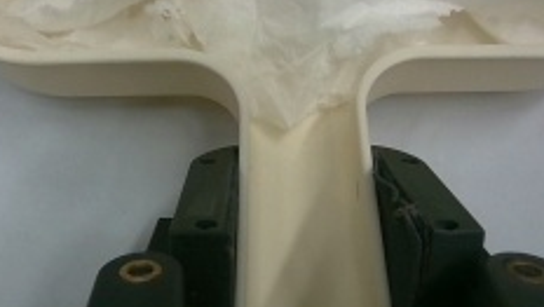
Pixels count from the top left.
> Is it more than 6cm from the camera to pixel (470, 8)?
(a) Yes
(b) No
a
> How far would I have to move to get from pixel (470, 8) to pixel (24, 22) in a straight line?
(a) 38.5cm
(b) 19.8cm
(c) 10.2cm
c
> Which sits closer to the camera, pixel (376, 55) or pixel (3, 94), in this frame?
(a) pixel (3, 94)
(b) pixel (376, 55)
b
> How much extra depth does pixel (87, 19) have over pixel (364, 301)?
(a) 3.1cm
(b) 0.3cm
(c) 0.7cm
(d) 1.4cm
a
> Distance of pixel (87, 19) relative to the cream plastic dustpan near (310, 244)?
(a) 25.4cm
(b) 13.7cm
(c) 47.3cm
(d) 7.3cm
d
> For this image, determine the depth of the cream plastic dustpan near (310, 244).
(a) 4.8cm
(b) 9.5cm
b
